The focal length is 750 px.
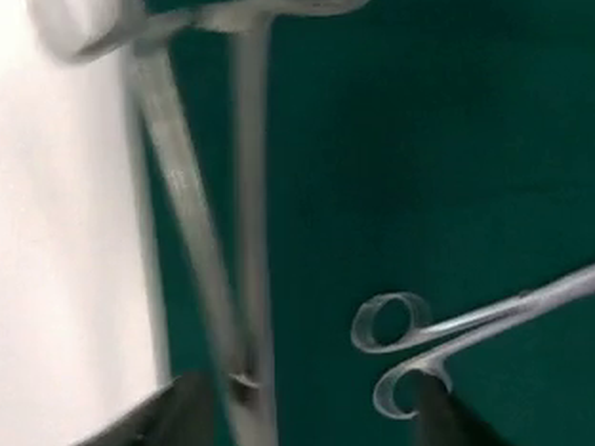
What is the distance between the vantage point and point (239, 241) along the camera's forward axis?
32.3cm

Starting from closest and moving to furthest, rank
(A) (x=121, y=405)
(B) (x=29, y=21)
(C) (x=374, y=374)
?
(B) (x=29, y=21) → (A) (x=121, y=405) → (C) (x=374, y=374)

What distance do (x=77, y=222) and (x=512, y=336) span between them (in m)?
0.207

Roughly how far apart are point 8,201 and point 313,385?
15.2cm

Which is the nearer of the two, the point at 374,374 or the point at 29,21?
the point at 29,21

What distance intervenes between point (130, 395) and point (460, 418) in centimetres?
23.9

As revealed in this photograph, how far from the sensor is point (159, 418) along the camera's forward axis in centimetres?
11.4

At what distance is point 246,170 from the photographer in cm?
32.0

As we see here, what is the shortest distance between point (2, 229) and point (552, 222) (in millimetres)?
244

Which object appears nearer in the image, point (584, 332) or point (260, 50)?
point (260, 50)

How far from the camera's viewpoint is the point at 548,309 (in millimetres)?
361

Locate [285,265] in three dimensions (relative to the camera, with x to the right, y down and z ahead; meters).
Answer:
(-0.005, 0.019, 0.329)

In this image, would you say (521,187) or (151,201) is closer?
(151,201)

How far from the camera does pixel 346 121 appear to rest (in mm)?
326

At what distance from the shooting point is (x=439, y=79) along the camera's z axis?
333 mm

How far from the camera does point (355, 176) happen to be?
331 mm

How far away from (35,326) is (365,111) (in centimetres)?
16.5

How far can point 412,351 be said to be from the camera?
0.348 meters

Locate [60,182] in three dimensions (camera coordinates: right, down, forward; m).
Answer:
(-0.094, -0.016, 0.307)

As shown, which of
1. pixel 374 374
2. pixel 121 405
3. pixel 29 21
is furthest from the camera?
pixel 374 374

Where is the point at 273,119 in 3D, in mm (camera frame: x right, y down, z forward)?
(-10, -43, 319)

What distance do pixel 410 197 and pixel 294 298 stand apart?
0.226ft

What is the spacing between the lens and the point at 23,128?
30.2 centimetres
